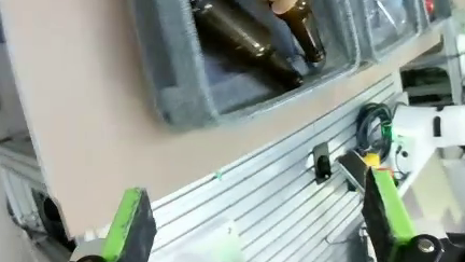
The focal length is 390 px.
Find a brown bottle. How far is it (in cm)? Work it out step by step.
Position in the image: (224, 23)
Endpoints: (227, 52), (255, 19)
Size in the image = √((255 − 227)² + (52 − 19)²) = 43 px
Physical size ≈ 4.7 cm
Distance from the camera = focal length × physical size / size in the image = 390 × 4.7 / 43 = 42.6 cm
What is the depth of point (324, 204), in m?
0.807
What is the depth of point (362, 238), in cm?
87.0
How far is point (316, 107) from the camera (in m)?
0.569
